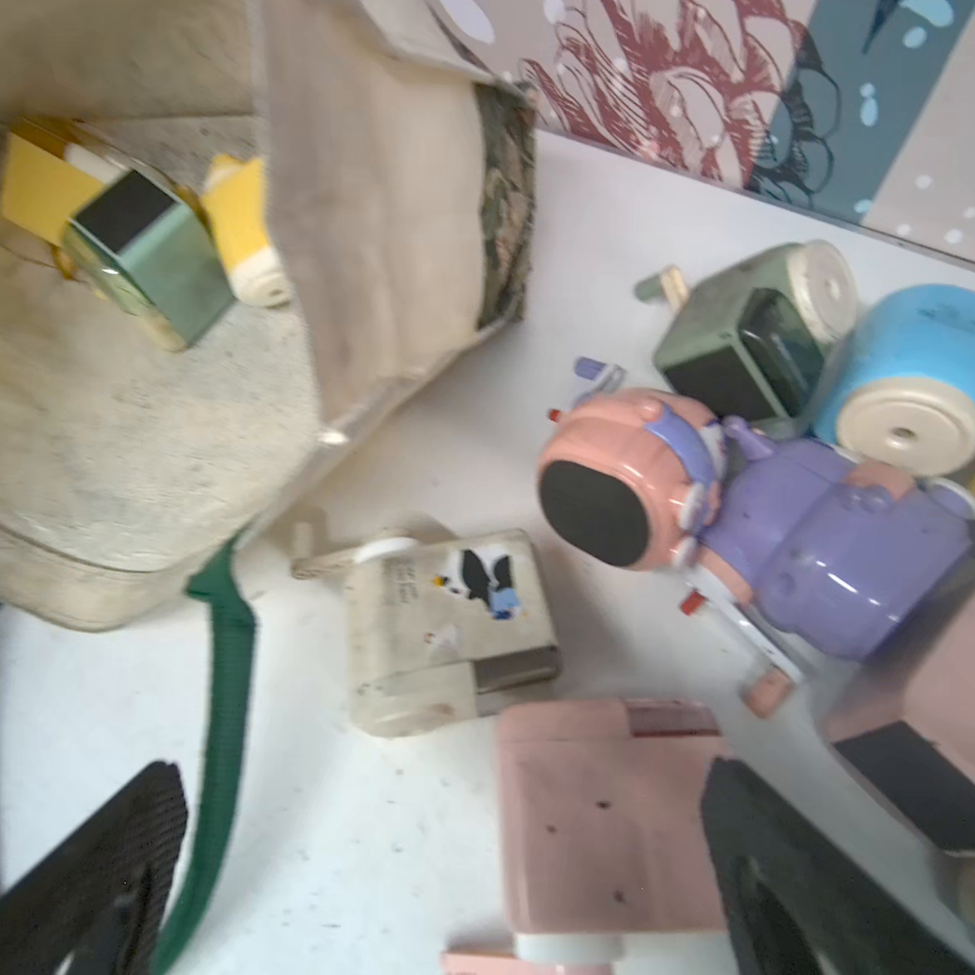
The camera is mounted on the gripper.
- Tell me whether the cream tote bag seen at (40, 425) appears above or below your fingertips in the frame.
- In the frame, the cream tote bag seen at (40, 425) is above the fingertips.
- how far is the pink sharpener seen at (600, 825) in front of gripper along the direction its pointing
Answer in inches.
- I'd say 2.0 inches.
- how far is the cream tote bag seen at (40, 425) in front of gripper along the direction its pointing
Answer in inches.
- I'd say 9.2 inches.
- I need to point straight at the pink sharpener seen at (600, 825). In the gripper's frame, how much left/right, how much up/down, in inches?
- It's 1.9 inches to the right and 3.3 inches down in the gripper's frame.
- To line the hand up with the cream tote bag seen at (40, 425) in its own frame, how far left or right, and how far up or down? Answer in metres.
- To line the gripper up with the cream tote bag seen at (40, 425) in its own frame, it should move 0.234 metres to the left and 0.034 metres down.
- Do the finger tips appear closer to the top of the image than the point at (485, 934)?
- Yes.
